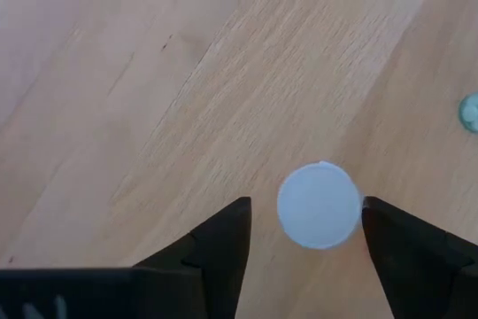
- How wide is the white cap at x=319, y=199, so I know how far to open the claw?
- 2.6 cm.
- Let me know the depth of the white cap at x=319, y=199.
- 9.0 cm.
